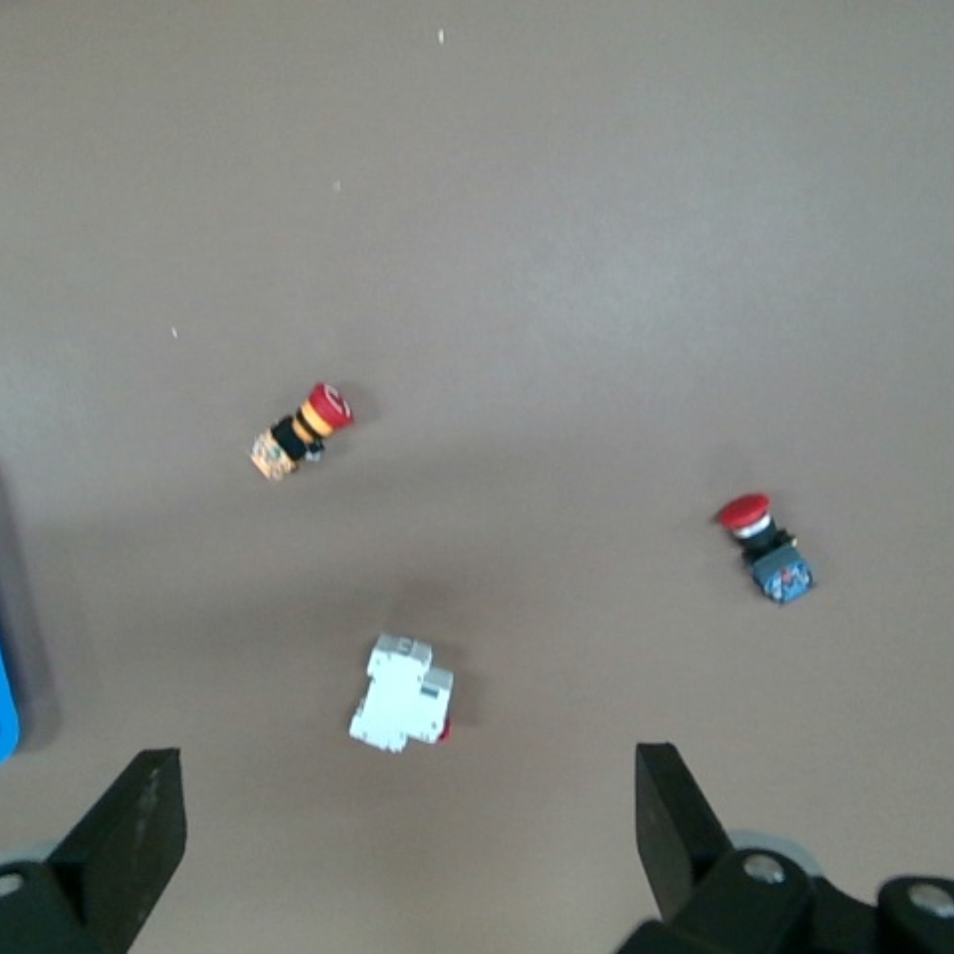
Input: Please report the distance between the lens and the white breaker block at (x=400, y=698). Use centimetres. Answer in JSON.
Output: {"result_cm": 58.6}
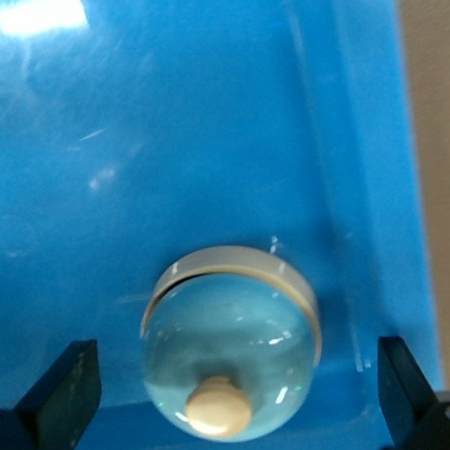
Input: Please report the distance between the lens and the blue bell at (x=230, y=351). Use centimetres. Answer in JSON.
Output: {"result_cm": 14.4}
